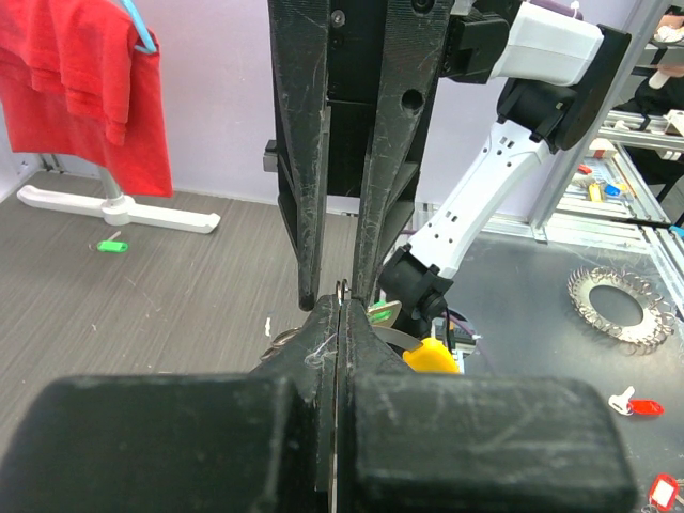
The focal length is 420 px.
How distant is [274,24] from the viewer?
0.481 ft

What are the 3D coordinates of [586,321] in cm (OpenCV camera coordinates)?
(39.3, 10.1, 66.9)

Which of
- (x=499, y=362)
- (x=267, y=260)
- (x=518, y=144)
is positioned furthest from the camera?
(x=267, y=260)

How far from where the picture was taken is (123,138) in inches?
20.94

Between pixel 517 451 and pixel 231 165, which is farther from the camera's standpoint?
pixel 231 165

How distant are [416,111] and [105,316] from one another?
60.2cm

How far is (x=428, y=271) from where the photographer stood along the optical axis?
20.10 inches

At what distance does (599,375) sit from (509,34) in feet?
1.72

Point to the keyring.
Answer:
[344, 288]

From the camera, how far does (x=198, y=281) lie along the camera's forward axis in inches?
26.26

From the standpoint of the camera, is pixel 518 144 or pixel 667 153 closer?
pixel 518 144

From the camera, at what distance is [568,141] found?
17.92 inches

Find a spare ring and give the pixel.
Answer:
(620, 304)

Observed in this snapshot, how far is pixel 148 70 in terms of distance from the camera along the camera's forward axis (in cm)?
48.3

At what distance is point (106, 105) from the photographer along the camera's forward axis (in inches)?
19.42

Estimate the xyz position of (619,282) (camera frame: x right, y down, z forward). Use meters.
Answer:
(0.487, 0.043, 0.730)

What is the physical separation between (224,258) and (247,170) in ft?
0.69

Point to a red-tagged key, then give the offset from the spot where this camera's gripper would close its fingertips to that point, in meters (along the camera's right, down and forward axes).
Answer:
(639,405), offset (0.407, 0.184, 0.414)

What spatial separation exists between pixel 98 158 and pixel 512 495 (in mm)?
724

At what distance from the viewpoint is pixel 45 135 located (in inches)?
24.75
